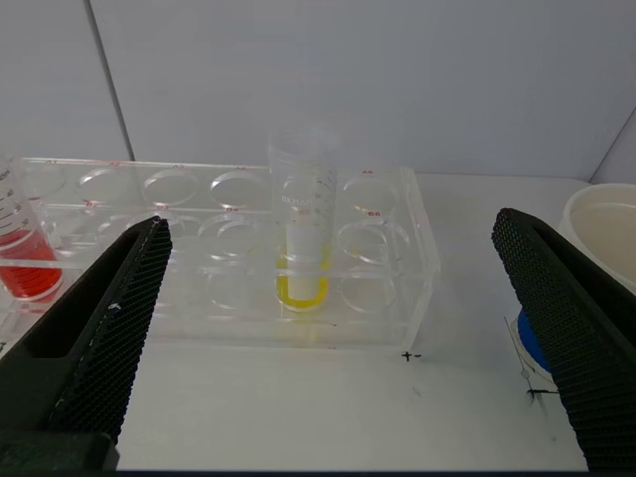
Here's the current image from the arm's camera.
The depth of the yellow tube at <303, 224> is 19.0cm.
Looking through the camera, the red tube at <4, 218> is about 18.9cm away.
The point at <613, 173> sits 36.7cm from the camera.
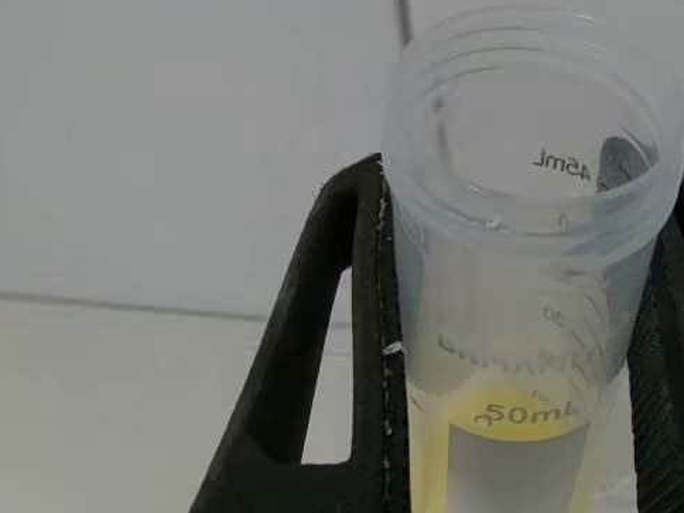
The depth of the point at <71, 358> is 55.7cm.
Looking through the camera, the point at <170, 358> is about 54.6cm away.
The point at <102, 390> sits 54.0cm from the camera.
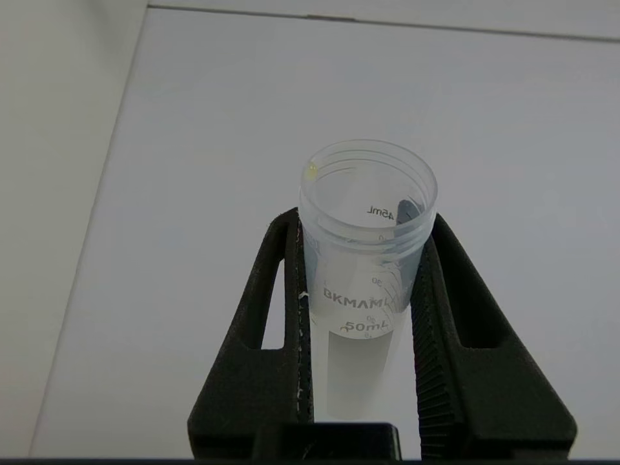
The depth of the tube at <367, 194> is 16.1cm.
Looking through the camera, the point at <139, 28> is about 39.5cm away.
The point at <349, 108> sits 36.2cm from the camera.
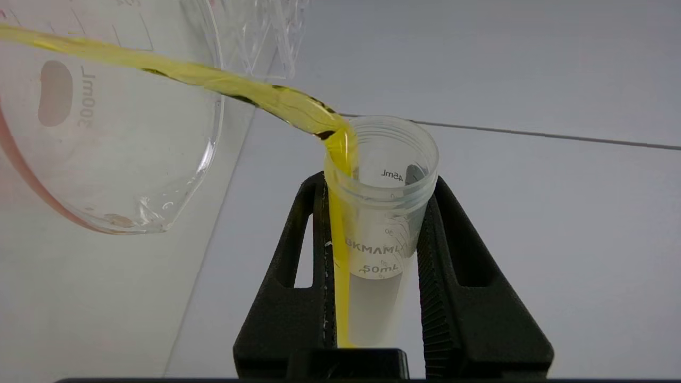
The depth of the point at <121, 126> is 22.0cm.
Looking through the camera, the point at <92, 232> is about 20.7cm away.
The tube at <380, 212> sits 10.0cm from the camera.
